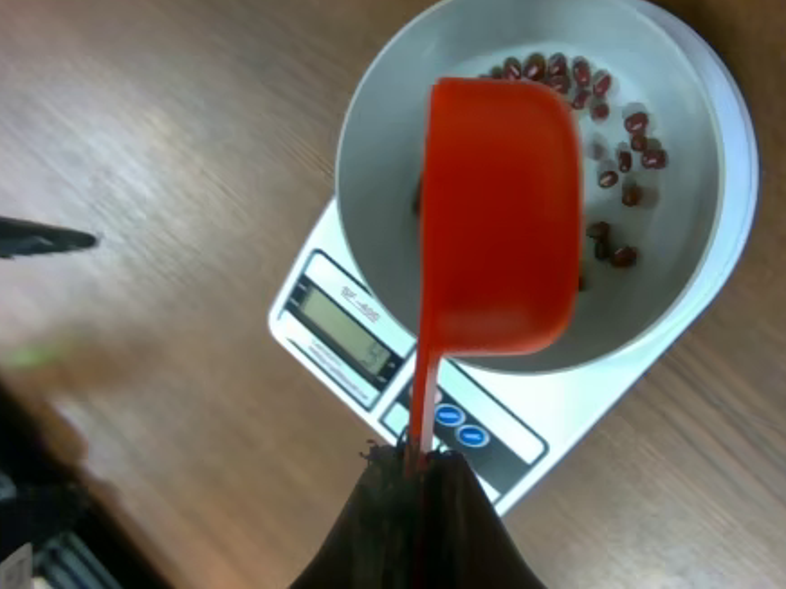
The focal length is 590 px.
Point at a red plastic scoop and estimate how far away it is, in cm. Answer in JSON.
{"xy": [500, 175], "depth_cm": 8.8}
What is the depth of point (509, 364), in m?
0.190
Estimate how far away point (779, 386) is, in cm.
23.8
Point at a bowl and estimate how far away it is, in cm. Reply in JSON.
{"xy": [512, 18], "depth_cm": 18.6}
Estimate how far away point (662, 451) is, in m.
0.259
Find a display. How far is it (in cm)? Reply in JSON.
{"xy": [323, 312], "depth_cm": 29.0}
